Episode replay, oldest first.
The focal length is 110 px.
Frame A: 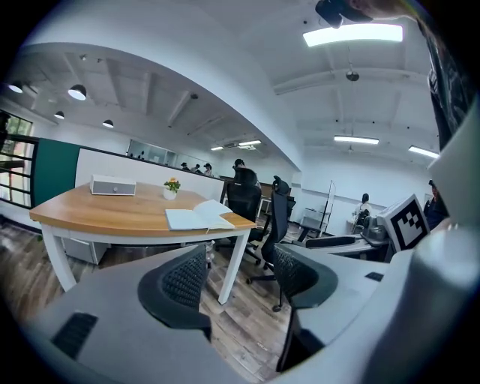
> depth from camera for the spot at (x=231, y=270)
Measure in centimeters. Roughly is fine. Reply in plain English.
I'd estimate 70 cm.
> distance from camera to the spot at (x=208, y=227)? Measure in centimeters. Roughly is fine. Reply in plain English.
It's 44 cm away.
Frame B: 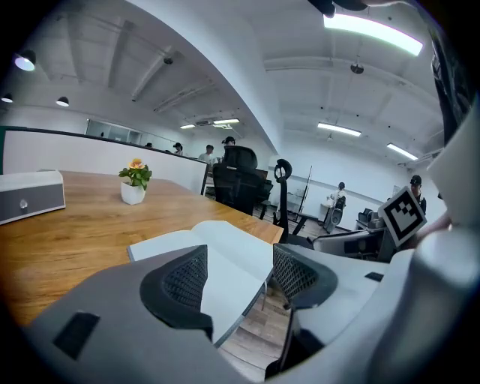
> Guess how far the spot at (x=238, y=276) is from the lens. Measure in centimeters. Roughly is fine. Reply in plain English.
Depth: 17 cm.
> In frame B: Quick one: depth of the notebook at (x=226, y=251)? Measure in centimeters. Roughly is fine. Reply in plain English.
It's 22 cm away.
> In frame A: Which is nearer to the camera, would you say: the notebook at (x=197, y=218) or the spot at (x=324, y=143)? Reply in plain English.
It looks like the notebook at (x=197, y=218) is nearer.
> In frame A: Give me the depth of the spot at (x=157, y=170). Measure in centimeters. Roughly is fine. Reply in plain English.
Depth: 107 cm.
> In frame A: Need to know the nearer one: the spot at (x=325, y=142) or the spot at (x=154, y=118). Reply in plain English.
The spot at (x=325, y=142), it seems.
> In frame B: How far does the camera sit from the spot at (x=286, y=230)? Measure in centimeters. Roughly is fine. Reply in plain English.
The spot at (x=286, y=230) sits about 78 cm away.
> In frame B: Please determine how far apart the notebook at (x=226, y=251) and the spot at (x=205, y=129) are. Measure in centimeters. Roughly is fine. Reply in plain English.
Roughly 608 cm.
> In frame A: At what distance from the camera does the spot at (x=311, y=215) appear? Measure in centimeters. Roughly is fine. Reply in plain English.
It's 370 cm away.
